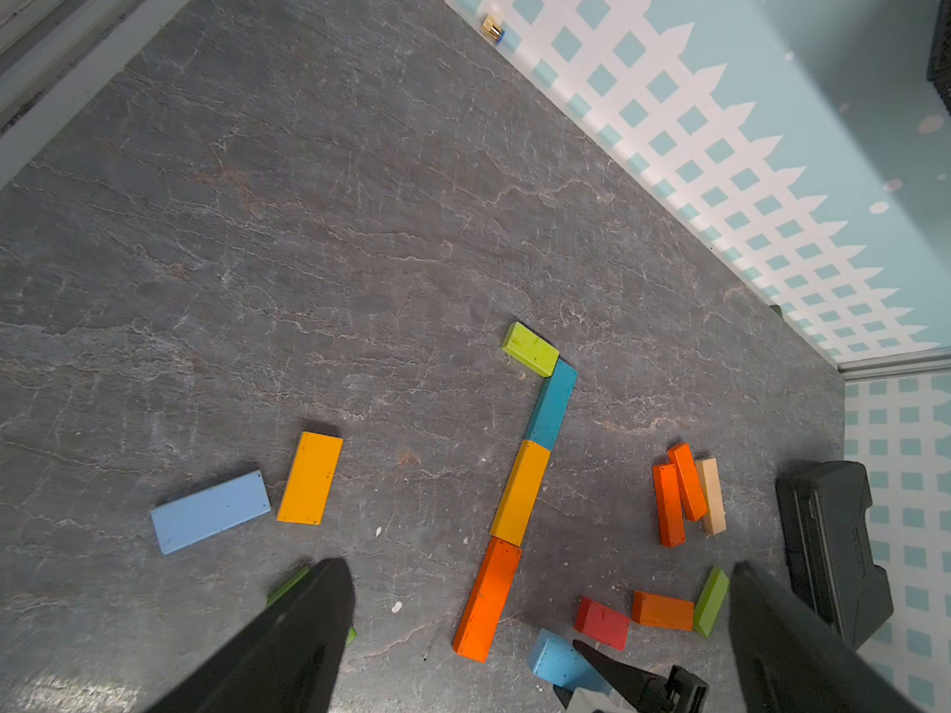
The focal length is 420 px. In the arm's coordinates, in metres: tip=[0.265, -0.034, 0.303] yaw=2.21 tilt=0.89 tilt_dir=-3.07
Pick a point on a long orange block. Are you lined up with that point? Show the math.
Long orange block: pixel (496, 575)
Spot straight below the gripper: (335, 496)
Offset right in the image ≈ 0.138 m
Offset up in the image ≈ -0.069 m
Image right, in the arm's axes = (cos(yaw), sin(yaw)) = (cos(2.21), sin(2.21)) = (-0.597, 0.803)
Image up, in the arm's axes = (-sin(yaw), cos(yaw)) = (-0.803, -0.597)
Move = offset right × image right + offset up × image up = 0.138 × (-0.597, 0.803) + (-0.069) × (-0.803, -0.597) = (-0.027, 0.152) m
New position = tip + move = (0.265, -0.034) + (-0.027, 0.152) = (0.238, 0.118) m
Distance to move = √((-0.027)² + 0.152²) = 0.154 m
Lined up (within 0.02 m)? 0.154 ≥ 0.02, so no
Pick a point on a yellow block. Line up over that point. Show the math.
Yellow block: pixel (313, 466)
Spot straight below the gripper: (335, 496)
Offset right in the image ≈ -0.019 m
Offset up in the image ≈ 0.022 m
Image right, in the arm's axes = (cos(yaw), sin(yaw)) = (cos(2.21), sin(2.21)) = (-0.597, 0.803)
Image up, in the arm's axes = (-sin(yaw), cos(yaw)) = (-0.803, -0.597)
Move = offset right × image right + offset up × image up = -0.019 × (-0.597, 0.803) + 0.022 × (-0.803, -0.597) = (-0.006, -0.028) m
New position = tip + move = (0.265, -0.034) + (-0.006, -0.028) = (0.259, -0.062) m
Distance to move = √((-0.006)² + (-0.028)²) = 0.029 m
Lined up before moving (within 0.02 m)? 0.029 ≥ 0.02, so no
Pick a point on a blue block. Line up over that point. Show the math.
Blue block: pixel (230, 503)
Spot straight below the gripper: (335, 496)
Offset right in the image ≈ -0.066 m
Offset up in the image ≈ 0.000 m
Image right, in the arm's axes = (cos(yaw), sin(yaw)) = (cos(2.21), sin(2.21)) = (-0.597, 0.803)
Image up, in the arm's axes = (-sin(yaw), cos(yaw)) = (-0.803, -0.597)
Move = offset right × image right + offset up × image up = -0.066 × (-0.597, 0.803) + 0.000 × (-0.803, -0.597) = (0.039, -0.053) m
New position = tip + move = (0.265, -0.034) + (0.039, -0.053) = (0.304, -0.087) m
Distance to move = √(0.039² + (-0.053)²) = 0.066 m
Lined up before moving (within 0.02 m)? 0.066 ≥ 0.02, so no
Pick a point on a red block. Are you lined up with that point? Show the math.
Red block: pixel (604, 625)
Spot straight below the gripper: (335, 496)
Offset right in the image ≈ 0.263 m
Offset up in the image ≈ -0.128 m
Image right, in the arm's axes = (cos(yaw), sin(yaw)) = (cos(2.21), sin(2.21)) = (-0.597, 0.803)
Image up, in the arm's axes = (-sin(yaw), cos(yaw)) = (-0.803, -0.597)
Move = offset right × image right + offset up × image up = 0.263 × (-0.597, 0.803) + (-0.128) × (-0.803, -0.597) = (-0.054, 0.288) m
New position = tip + move = (0.265, -0.034) + (-0.054, 0.288) = (0.211, 0.254) m
Distance to move = √((-0.054)² + 0.288²) = 0.293 m
Lined up (within 0.02 m)? 0.293 ≥ 0.02, so no
